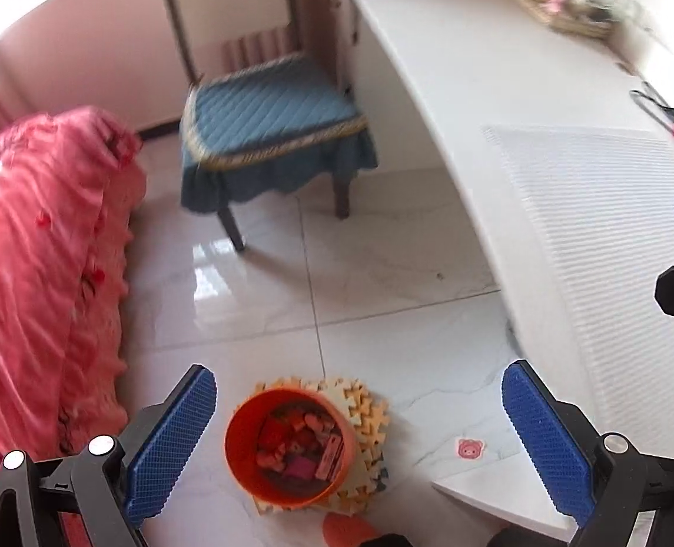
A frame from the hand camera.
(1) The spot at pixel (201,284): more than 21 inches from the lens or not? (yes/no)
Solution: Yes.
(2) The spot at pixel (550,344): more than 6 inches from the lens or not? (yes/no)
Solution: Yes.
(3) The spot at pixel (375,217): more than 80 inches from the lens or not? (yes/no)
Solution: No.
